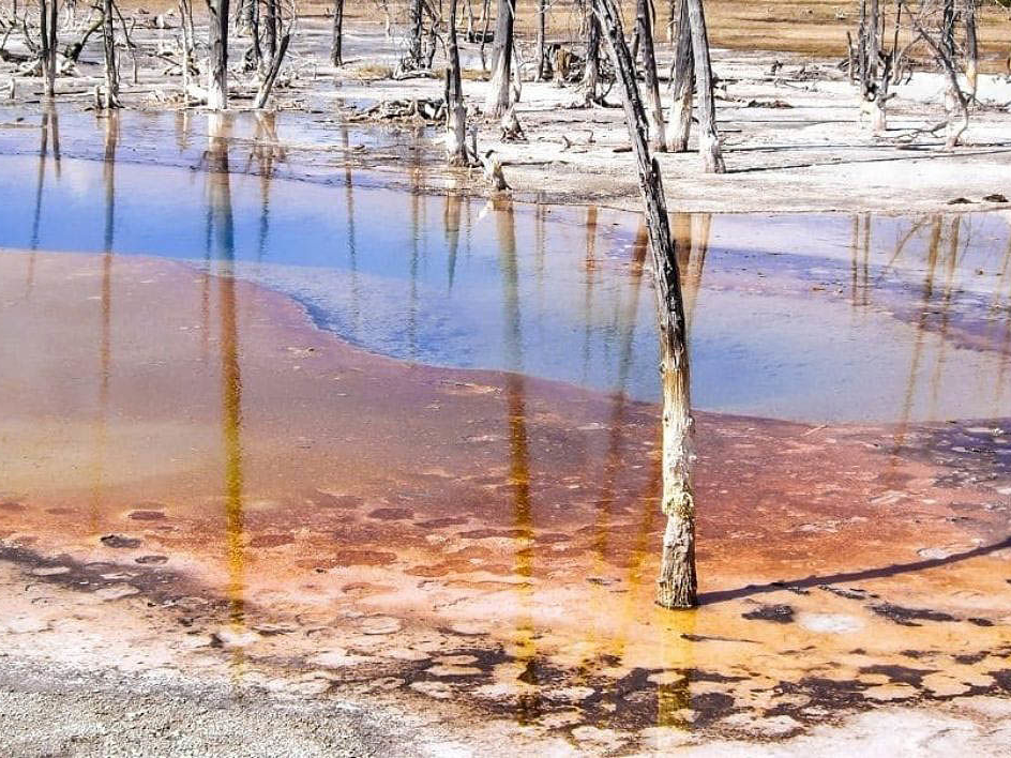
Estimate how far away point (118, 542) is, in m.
7.289
